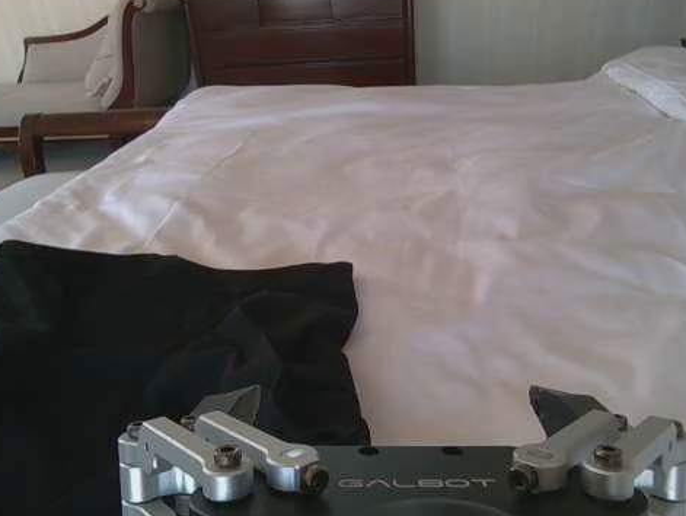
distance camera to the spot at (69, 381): 45 centimeters
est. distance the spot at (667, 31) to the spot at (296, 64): 206 centimeters
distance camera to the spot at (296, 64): 293 centimeters
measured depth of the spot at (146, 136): 122 centimeters
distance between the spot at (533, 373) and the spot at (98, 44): 357 centimeters
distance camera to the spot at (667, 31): 308 centimeters
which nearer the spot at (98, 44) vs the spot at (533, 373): The spot at (533, 373)
